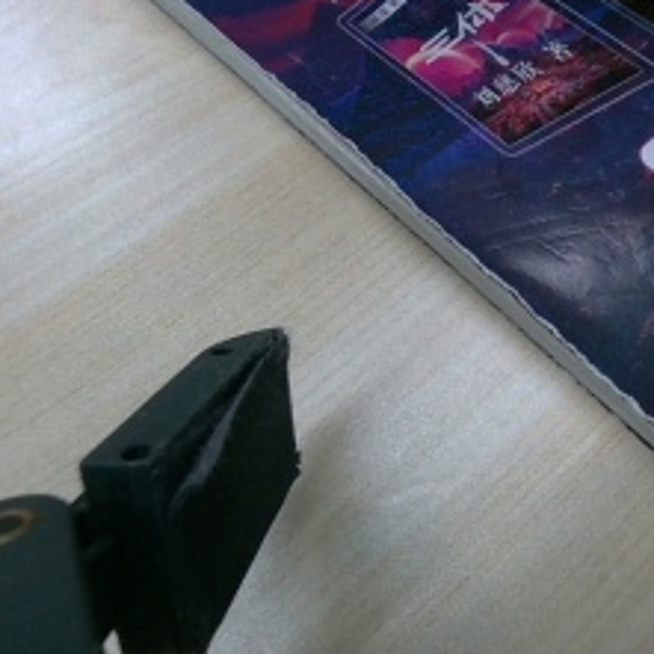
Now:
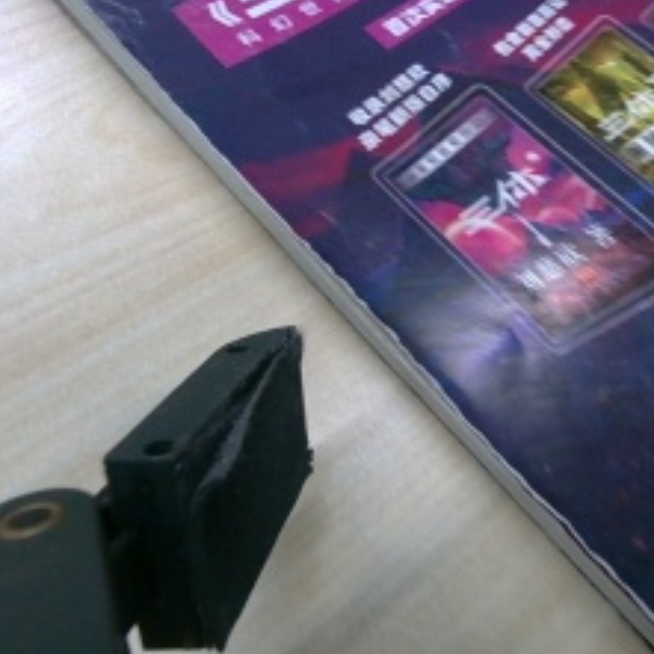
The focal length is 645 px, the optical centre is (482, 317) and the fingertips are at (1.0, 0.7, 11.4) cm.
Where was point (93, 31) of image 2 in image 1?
out of view
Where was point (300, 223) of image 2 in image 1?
[270, 64]
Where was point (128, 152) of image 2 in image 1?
[121, 29]
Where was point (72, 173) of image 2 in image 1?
[73, 51]
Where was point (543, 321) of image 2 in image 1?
[497, 129]
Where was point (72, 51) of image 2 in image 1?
out of view
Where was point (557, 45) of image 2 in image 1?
out of view
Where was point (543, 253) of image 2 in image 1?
[500, 71]
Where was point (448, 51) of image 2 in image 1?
out of view
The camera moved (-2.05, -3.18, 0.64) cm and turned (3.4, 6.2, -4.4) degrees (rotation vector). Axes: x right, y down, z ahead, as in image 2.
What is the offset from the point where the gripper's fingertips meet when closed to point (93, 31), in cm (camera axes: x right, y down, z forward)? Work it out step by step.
In image 1: out of view, so can't triangulate
Estimated depth ≈ 15.4 cm
Right of the camera = (x - centre x) × depth / focal length = (93 - 482) × 15.4 / 645 = -9.3 cm
Down from the camera = (y - centre y) × depth / focal length = (31 - 317) × 15.4 / 645 = -6.8 cm
From the fingertips = (right, down, depth) - fingertips = (-9.3, -6.8, 15.4) - (1.0, 0.7, 11.4) = (-10.3, -7.5, 4.0) cm
Between the fingers? no
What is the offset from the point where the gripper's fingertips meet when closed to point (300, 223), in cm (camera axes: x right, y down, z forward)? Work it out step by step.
In image 1: (270, 64)
Lens distortion: small
With the camera's turn undone = (270, 64) rotated by (-3.4, -6.2, 4.4) degrees = (215, 80)
Disparity in y = 80 - 223 = -143 px
Pixels from centre = 80 - 317 = -237 px
Depth = (focal length × move down - pixels from centre × move ahead) / disparity = (645 × (-3.18) - (-237) × 0.64) / (-143) = (-2051.1 - (-151.68)) / (-143) = -1899.42 / (-143) = 13.3 cm
Right of the camera = (x - centre x) × depth / focal length = (300 - 482) × 13.3 / 645 = -3.8 cm
Down from the camera = (y - centre y) × depth / focal length = (223 - 317) × 13.3 / 645 = -1.9 cm
From the fingertips = (right, down, depth) - fingertips = (-3.8, -1.9, 13.3) - (1.0, 0.7, 11.4) = (-4.8, -2.6, 1.9) cm
Between the fingers? no
